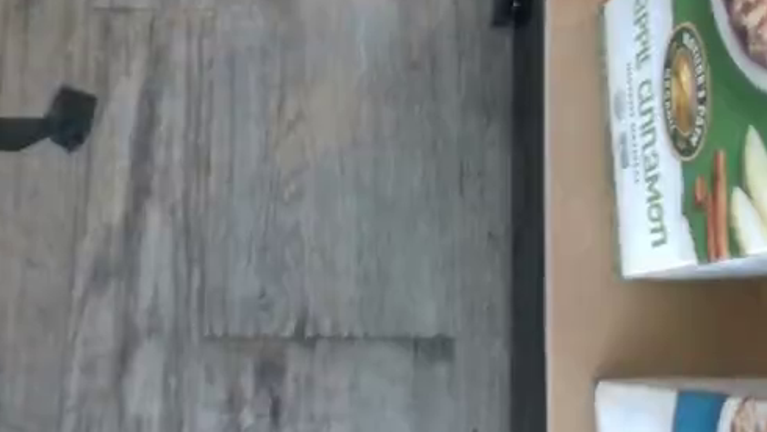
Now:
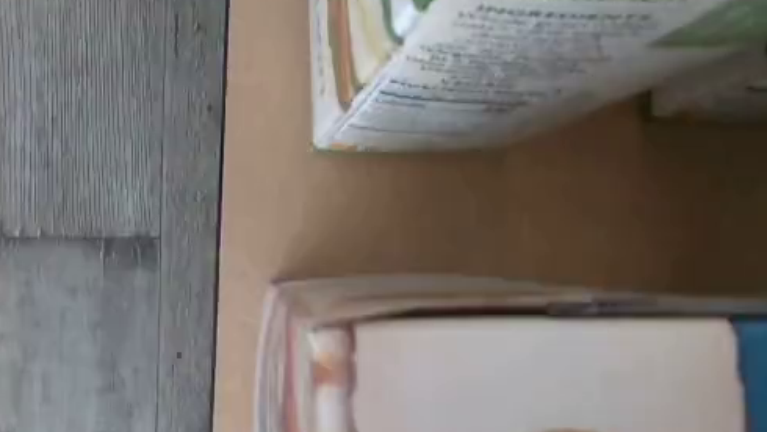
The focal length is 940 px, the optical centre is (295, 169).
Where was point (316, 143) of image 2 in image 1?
[629, 274]
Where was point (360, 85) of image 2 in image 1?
[746, 255]
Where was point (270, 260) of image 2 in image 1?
[589, 362]
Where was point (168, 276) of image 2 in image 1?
[464, 369]
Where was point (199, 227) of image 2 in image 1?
[486, 331]
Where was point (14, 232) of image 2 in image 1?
[344, 333]
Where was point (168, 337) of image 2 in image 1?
[466, 418]
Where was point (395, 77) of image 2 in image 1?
out of view
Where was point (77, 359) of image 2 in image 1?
out of view
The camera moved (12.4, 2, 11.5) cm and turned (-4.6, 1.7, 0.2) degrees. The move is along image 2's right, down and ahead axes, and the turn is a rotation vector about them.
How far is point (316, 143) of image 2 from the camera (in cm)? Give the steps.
In image 1: (629, 274)
Lens distortion: small
Without the rotation = (629, 274) rotated by (4.6, -1.7, -0.2) degrees = (596, 196)
Disparity in x = 596 - 316 = 280 px
Pixels from centre = 596 - 295 = 301 px
Depth = (focal length * move right - pixels from centre * move ahead) / disparity = (940 * 12.4 - 301 * 11.5) / 280 = (11656 - 3461.5) / 280 = 8194.5 / 280 = 29.3 cm
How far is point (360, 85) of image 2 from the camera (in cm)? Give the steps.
In image 1: (746, 255)
Lens distortion: small
Without the rotation = (746, 255) rotated by (4.6, -1.7, -0.2) degrees = (711, 177)
Disparity in x = 711 - 360 = 351 px
Pixels from centre = 711 - 295 = 416 px
Depth = (focal length * move right - pixels from centre * move ahead) / disparity = (940 * 12.4 - 416 * 11.5) / 351 = (11656 - 4784) / 351 = 6872 / 351 = 19.6 cm
